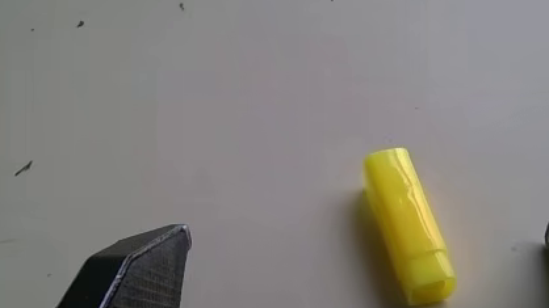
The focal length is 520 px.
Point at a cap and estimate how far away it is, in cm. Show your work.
Location: (407, 228)
Endpoints: (376, 151), (437, 303)
Size in pixels = sqrt((437 - 376)**2 + (303 - 151)**2) = 164 px
Physical size ~ 3.2 cm
Depth = focal length * physical size / size in pixels = 520 * 3.2 / 164 = 10.1 cm
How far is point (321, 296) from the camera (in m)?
0.10
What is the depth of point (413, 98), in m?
0.13
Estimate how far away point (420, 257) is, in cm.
9.3
